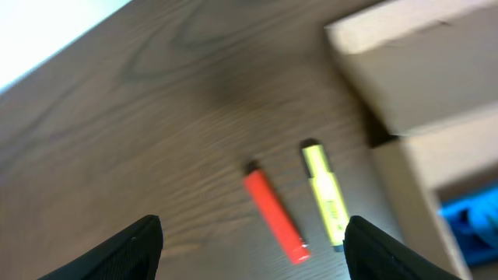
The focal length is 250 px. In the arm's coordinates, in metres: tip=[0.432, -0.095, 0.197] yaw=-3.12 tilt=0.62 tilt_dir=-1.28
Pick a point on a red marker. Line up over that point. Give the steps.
Red marker: at (272, 211)
Going straight down, the gripper lands at: (282, 193)
Gap right in the image ≈ -0.007 m
Gap up in the image ≈ -0.016 m
Image right, in the arm's axes = (cos(yaw), sin(yaw)) = (cos(-3.12), sin(-3.12)) = (-1.000, -0.022)
Image up, in the arm's axes = (-sin(yaw), cos(yaw)) = (0.022, -1.000)
Move = gap right × image right + gap up × image up = -0.007 × (-1.000, -0.022) + (-0.016) × (0.022, -1.000) = (0.007, 0.016) m
New position = tip + move = (0.432, -0.095) + (0.007, 0.016) = (0.439, -0.079) m
Length of the move = √(0.007² + 0.016²) = 0.017 m
Already lined up (within 0.02 m)? 0.017 < 0.02, so yes
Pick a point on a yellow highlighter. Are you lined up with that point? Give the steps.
Yellow highlighter: at (324, 183)
Going straight down, the gripper lands at: (282, 193)
Gap right in the image ≈ 0.046 m
Gap up in the image ≈ 0.012 m
Image right, in the arm's axes = (cos(yaw), sin(yaw)) = (cos(-3.12), sin(-3.12)) = (-1.000, -0.022)
Image up, in the arm's axes = (-sin(yaw), cos(yaw)) = (0.022, -1.000)
Move = gap right × image right + gap up × image up = 0.046 × (-1.000, -0.022) + 0.012 × (0.022, -1.000) = (-0.046, -0.013) m
New position = tip + move = (0.432, -0.095) + (-0.046, -0.013) = (0.386, -0.108) m
Length of the move = √((-0.046)² + (-0.013)²) = 0.048 m
Lined up (within 0.02 m)? 0.048 ≥ 0.02, so no
